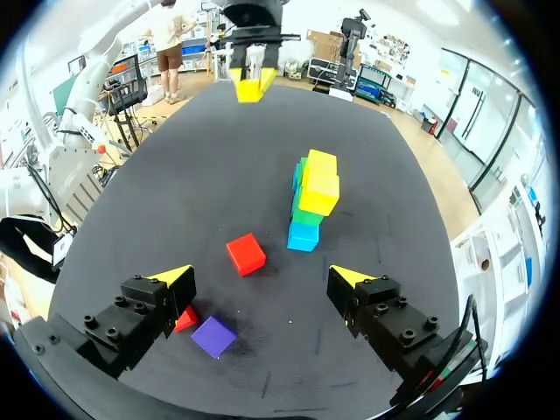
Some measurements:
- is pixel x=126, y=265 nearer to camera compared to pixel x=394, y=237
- Yes
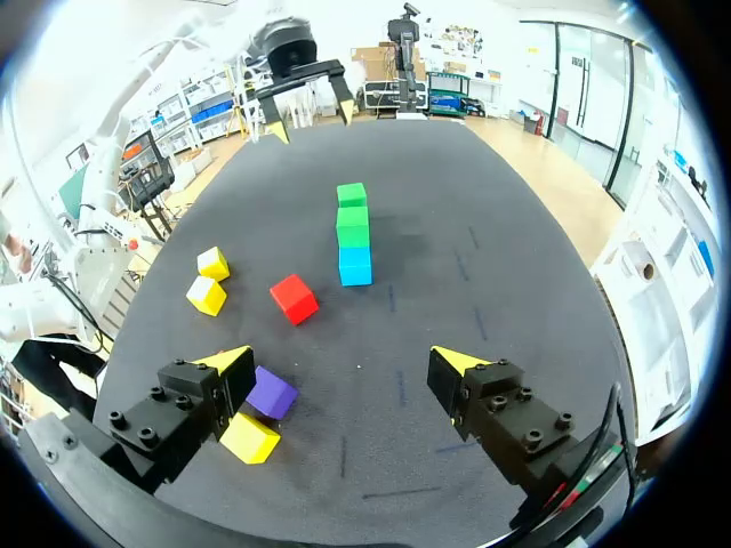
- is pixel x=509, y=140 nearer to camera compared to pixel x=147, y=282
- No
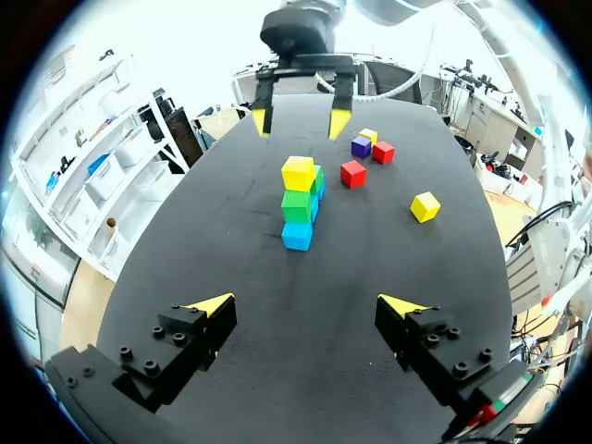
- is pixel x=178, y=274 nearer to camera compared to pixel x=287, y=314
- No
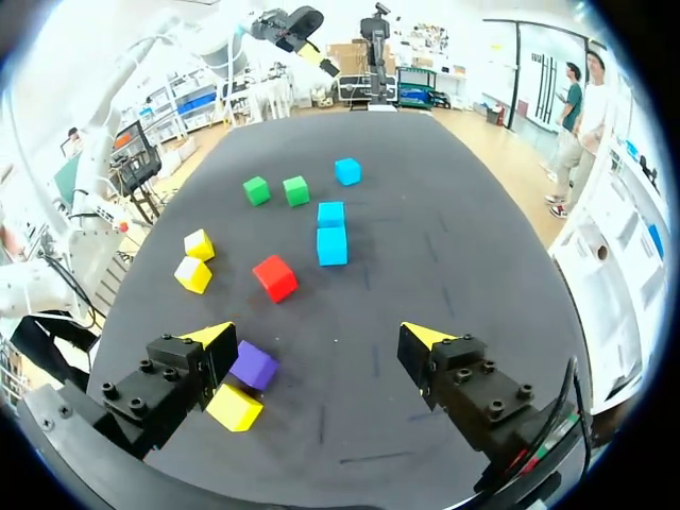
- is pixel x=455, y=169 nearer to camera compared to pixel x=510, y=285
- No
